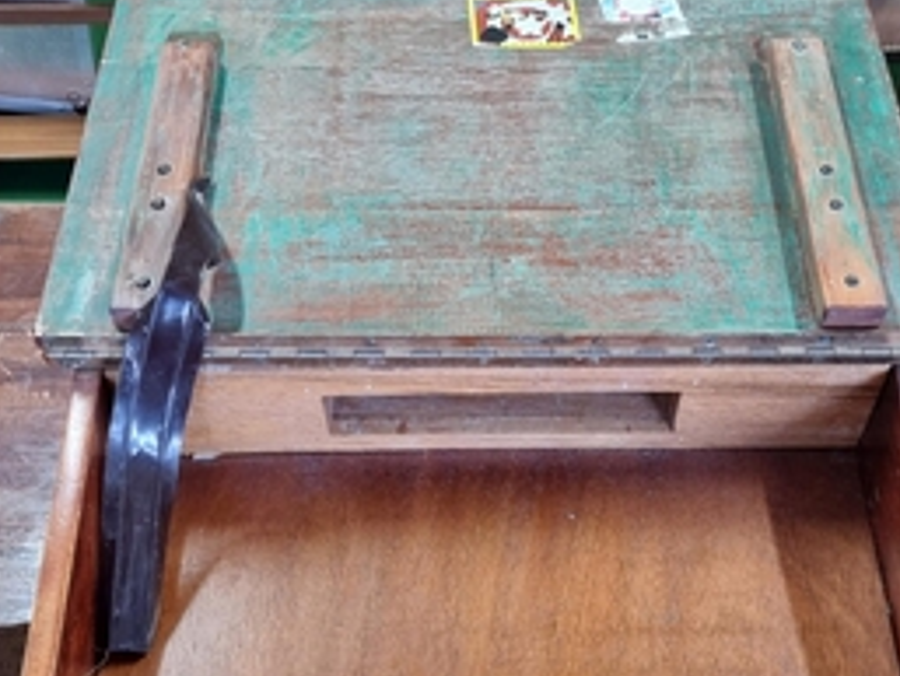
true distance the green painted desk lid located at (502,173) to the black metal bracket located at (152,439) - 1.0 feet
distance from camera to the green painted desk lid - 4.4 feet
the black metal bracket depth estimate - 4.0 feet
